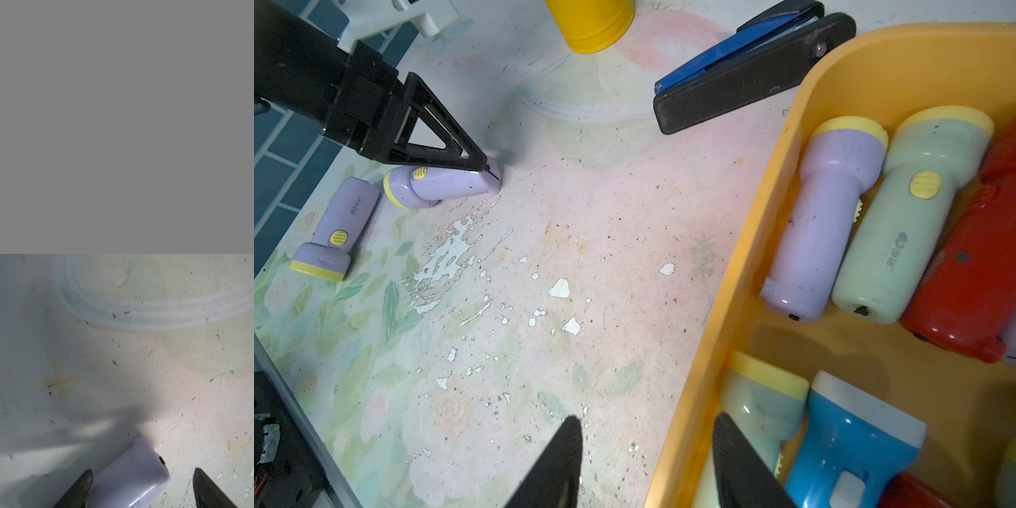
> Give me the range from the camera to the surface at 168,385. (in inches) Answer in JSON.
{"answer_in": 4.5}
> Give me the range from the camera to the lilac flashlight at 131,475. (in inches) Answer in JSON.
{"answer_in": 3.6}
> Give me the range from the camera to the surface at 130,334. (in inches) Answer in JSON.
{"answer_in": 4.1}
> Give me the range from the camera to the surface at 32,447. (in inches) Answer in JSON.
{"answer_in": 4.4}
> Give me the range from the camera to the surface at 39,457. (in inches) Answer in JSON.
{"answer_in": 4.5}
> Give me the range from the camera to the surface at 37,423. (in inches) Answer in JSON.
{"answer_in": 4.3}
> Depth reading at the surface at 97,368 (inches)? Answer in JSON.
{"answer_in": 4.2}
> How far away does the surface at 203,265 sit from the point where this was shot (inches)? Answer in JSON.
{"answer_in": 4.0}
